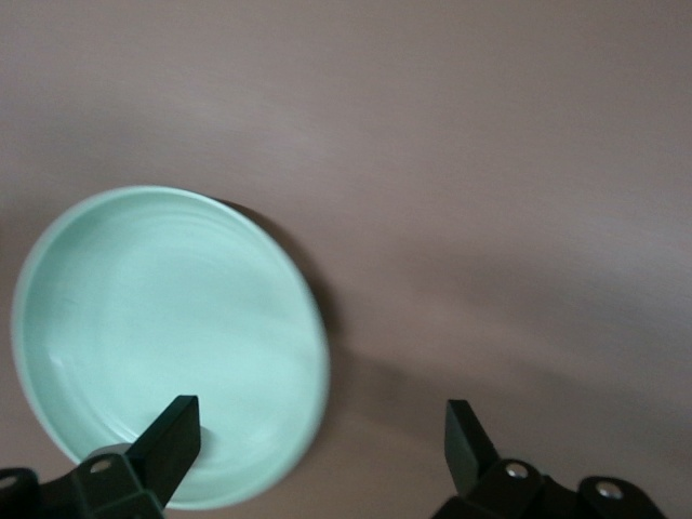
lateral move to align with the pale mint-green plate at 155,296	0.112 m left.
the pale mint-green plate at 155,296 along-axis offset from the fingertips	0.102 m.
